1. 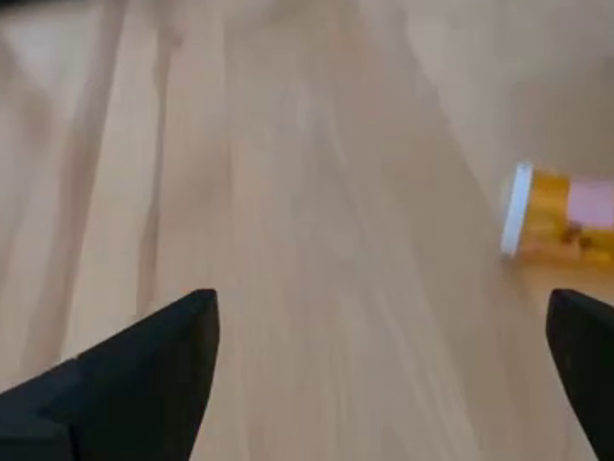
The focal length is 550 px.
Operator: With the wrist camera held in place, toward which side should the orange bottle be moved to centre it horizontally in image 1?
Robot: Left.
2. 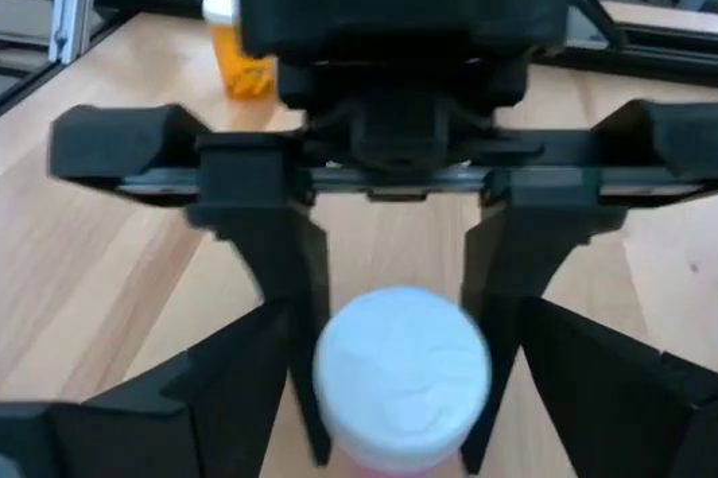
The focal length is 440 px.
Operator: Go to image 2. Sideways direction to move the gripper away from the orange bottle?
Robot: Right.
